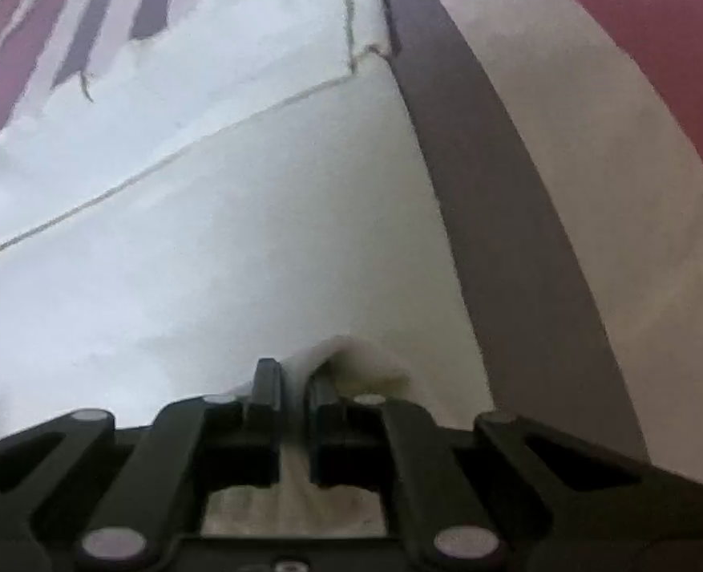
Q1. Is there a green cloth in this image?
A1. No

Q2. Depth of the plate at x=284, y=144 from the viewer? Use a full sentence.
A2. I don't see any plate in this image.

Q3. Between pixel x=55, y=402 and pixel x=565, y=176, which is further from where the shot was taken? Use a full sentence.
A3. Comparing how far pixel x=565, y=176 and pixel x=55, y=402 are from the camera, the farther is pixel x=55, y=402.

